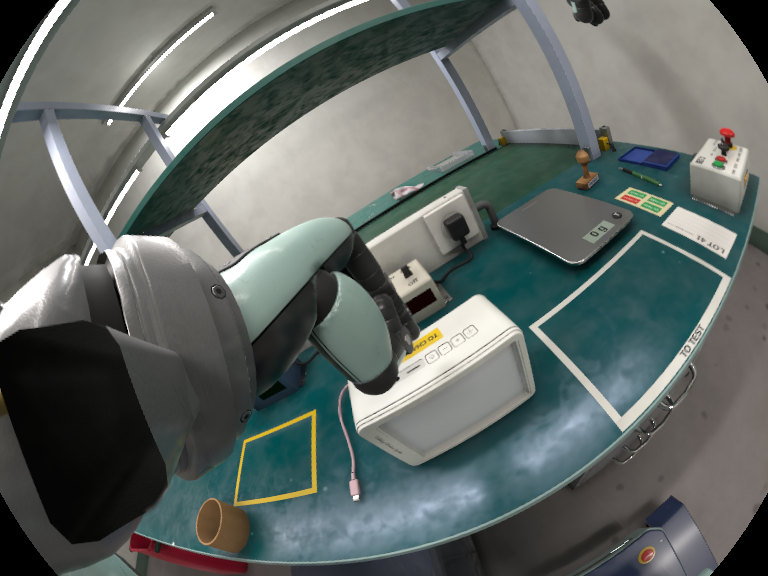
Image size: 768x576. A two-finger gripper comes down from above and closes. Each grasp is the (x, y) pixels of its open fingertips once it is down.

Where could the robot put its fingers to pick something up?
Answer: [[231, 555], [239, 504]]

